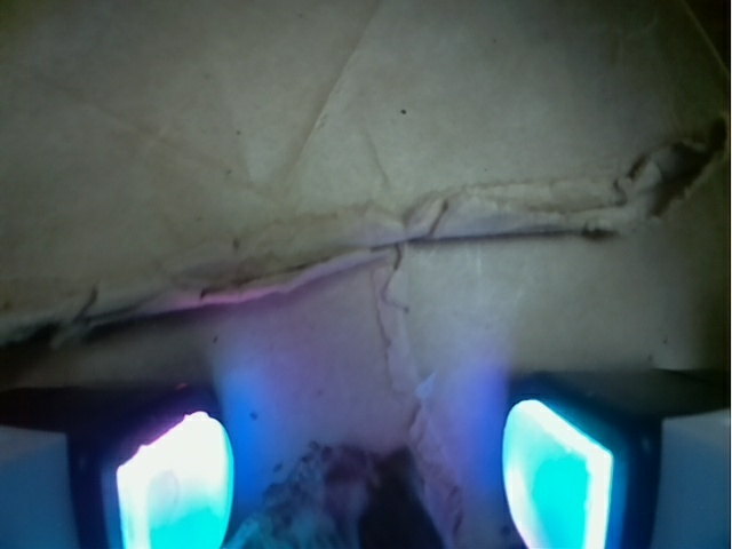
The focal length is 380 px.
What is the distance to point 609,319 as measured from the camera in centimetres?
8.2

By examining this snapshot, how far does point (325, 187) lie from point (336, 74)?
0.027 metres

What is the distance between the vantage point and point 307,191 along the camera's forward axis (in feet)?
0.294

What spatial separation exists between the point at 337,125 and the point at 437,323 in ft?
0.170

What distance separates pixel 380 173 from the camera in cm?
8.8

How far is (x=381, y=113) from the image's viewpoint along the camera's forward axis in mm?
88

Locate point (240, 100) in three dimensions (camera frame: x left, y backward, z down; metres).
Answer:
(0.026, -0.090, -0.044)

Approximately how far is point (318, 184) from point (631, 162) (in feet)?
0.240

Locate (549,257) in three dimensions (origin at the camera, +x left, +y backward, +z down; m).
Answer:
(-0.045, -0.084, -0.005)

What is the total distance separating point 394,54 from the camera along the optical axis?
8.7 centimetres

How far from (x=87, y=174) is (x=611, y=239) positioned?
0.127 meters

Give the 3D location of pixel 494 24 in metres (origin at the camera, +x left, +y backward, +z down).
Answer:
(-0.034, -0.085, -0.060)

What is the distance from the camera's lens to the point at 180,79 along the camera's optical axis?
90 mm

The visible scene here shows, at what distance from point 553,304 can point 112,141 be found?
0.113 m

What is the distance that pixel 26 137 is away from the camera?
91mm

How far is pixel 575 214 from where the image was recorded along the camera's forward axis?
0.272 ft

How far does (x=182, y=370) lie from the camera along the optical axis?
0.083m

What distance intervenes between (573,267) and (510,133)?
0.111 feet
